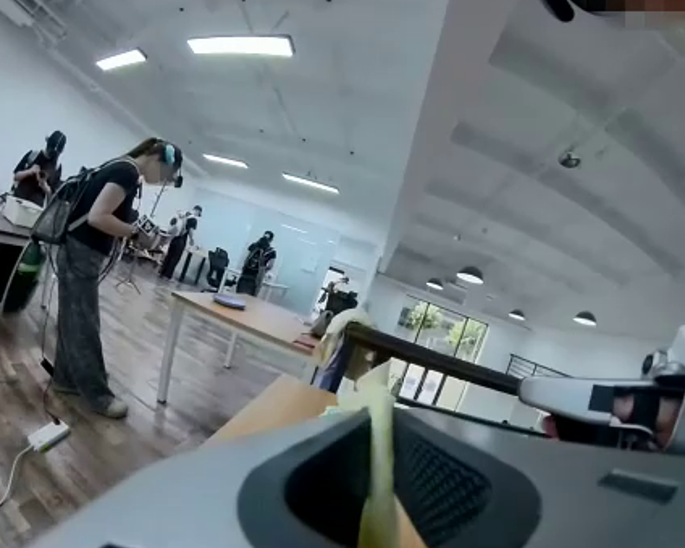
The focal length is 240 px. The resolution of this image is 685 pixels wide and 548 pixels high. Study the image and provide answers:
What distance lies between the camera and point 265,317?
165.1 centimetres

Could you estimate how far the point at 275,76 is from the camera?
3030mm

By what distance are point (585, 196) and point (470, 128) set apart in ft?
6.713

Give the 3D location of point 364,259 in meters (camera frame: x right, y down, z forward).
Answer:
(0.492, -0.335, 5.534)

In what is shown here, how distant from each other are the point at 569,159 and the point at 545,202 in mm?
1999

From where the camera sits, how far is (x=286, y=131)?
441.2 centimetres

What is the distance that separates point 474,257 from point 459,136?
11.081 feet

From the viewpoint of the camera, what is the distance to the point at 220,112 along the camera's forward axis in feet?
13.882

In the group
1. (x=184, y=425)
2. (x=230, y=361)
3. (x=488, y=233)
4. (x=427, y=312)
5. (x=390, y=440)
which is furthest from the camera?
(x=427, y=312)

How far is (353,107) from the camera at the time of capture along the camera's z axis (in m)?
3.250

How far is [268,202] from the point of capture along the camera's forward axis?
547.7cm

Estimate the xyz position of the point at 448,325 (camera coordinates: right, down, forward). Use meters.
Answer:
(2.540, 1.247, 5.434)

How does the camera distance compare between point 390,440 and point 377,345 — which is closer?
point 390,440

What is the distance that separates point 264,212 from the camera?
5449mm

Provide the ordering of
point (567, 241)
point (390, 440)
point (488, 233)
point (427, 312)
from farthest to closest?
1. point (427, 312)
2. point (488, 233)
3. point (567, 241)
4. point (390, 440)

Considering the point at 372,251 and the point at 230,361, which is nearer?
the point at 230,361

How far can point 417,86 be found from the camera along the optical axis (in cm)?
248.1

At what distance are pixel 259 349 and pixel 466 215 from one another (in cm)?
430.3

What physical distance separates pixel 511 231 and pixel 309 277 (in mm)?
4275

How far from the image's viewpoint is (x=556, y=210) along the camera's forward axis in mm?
3008

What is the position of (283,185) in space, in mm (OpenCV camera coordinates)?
(-1375, -2045, 5477)

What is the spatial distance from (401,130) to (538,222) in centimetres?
286.2

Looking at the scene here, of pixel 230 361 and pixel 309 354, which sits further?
pixel 230 361
